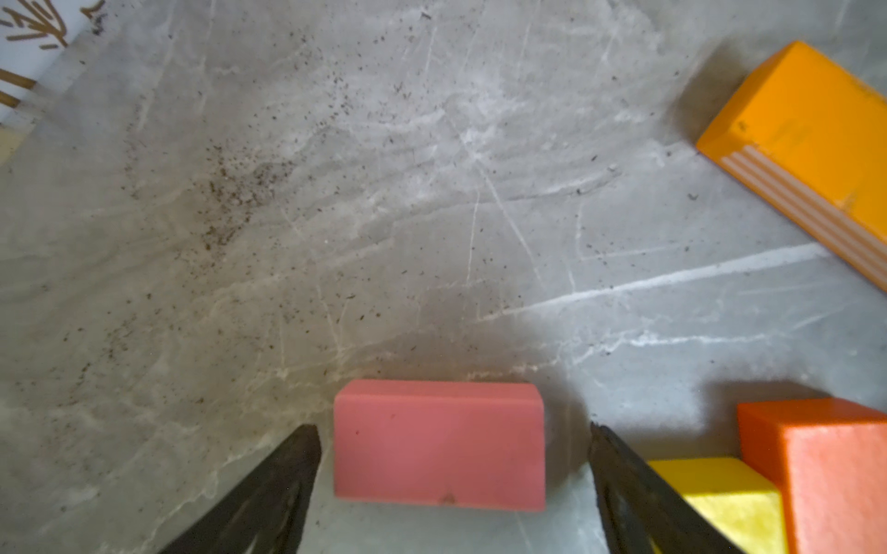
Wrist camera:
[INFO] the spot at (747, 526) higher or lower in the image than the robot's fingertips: lower
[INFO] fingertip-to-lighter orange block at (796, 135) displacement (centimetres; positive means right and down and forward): (9.2, -8.1, 2.5)
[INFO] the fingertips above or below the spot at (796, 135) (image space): below
